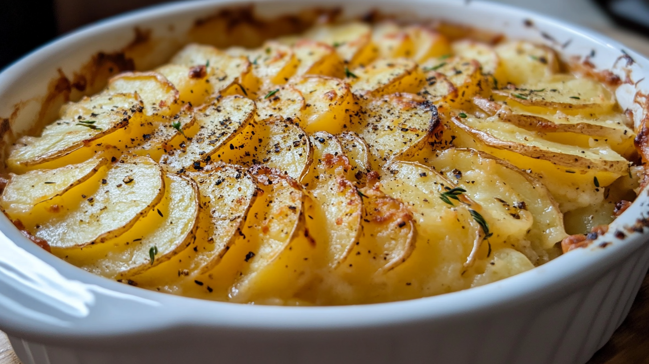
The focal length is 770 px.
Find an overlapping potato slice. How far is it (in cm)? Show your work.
Pixel: (543, 147)
Edge pixels: (451, 119), (627, 170)
Span in pixels = √((627 - 451)² + (170 - 119)²) = 183 px
True span ≈ 7.3 cm
Depth = focal length × true span / span in pixels = 770 × 7.3 / 183 = 30.7 cm
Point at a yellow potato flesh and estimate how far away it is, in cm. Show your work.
Pixel: (103, 208)
Edge pixels: (43, 239), (162, 174)
Span in pixels = √((162 - 43)² + (239 - 174)²) = 136 px
True span ≈ 5.0 cm
Depth = focal length × true span / span in pixels = 770 × 5.0 / 136 = 28.3 cm
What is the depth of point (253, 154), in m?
0.32
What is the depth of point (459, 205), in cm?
27.9
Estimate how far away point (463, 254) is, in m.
0.27
